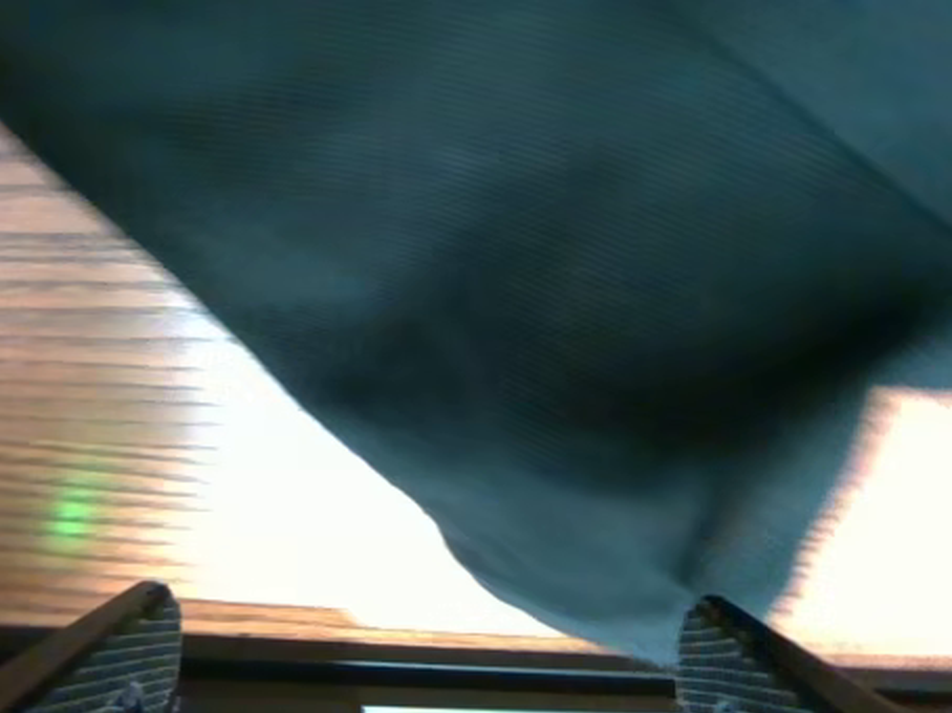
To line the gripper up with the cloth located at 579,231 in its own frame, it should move 2 cm right and 5 cm up.
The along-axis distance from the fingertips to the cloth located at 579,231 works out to 4 cm.
